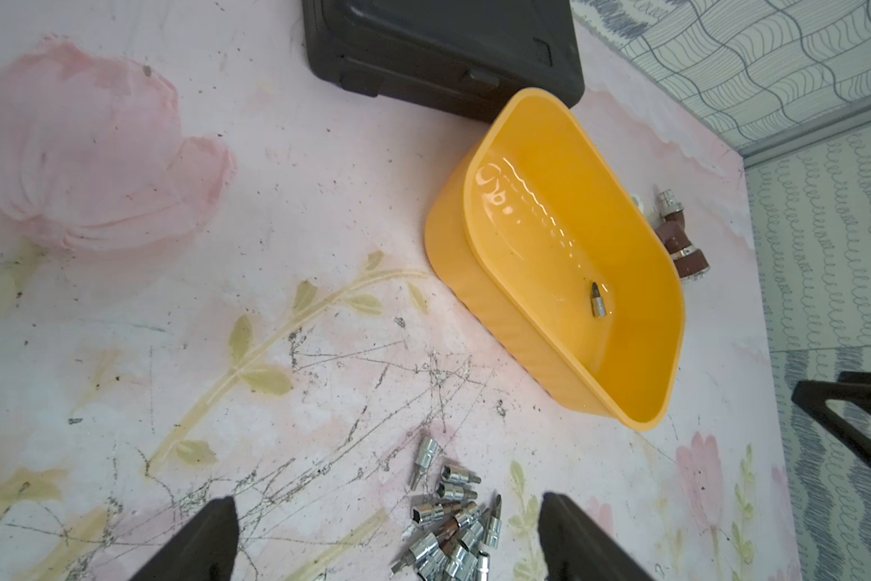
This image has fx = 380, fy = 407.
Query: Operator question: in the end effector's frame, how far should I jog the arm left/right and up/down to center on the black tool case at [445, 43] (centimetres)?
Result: Move the gripper 3.8 centimetres to the right and 12.0 centimetres up.
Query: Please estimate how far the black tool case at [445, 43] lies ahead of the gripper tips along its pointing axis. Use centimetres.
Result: 23.0 centimetres more.
